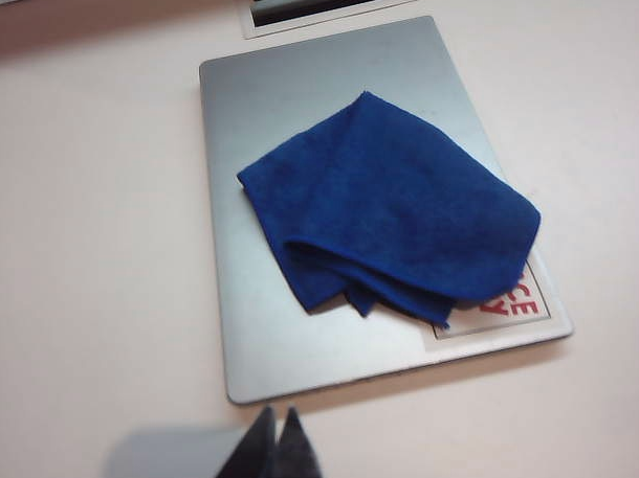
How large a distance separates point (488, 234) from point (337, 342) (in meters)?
0.122

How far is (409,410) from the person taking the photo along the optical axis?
310 millimetres

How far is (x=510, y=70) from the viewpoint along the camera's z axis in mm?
440

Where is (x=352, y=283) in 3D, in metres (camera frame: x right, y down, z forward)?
(0.022, 0.030, 0.319)

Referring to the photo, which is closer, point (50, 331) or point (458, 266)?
point (458, 266)

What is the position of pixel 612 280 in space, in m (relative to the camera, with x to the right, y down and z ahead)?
(0.207, 0.030, 0.337)

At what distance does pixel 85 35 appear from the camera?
527 millimetres

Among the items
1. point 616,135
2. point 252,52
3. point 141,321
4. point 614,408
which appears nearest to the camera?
point 614,408

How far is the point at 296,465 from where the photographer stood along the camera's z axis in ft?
0.261

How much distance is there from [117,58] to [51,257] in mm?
233

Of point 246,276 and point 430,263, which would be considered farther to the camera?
point 246,276

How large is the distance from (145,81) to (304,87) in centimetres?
17.2

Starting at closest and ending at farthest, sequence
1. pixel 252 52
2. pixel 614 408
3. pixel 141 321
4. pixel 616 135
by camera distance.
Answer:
pixel 614 408 < pixel 141 321 < pixel 616 135 < pixel 252 52

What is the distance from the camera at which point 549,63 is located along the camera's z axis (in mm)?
439

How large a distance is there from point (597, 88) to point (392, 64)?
182 millimetres

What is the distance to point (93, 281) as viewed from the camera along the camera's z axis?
0.379 meters

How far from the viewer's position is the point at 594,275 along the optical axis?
34.0 centimetres

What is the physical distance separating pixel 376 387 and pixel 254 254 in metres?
0.128

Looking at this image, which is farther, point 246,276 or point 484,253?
point 246,276

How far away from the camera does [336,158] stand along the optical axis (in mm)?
356

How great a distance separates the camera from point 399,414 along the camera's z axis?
30.9cm

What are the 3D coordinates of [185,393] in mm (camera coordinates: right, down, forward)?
(-92, 107, 330)

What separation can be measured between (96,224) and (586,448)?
1.294 feet
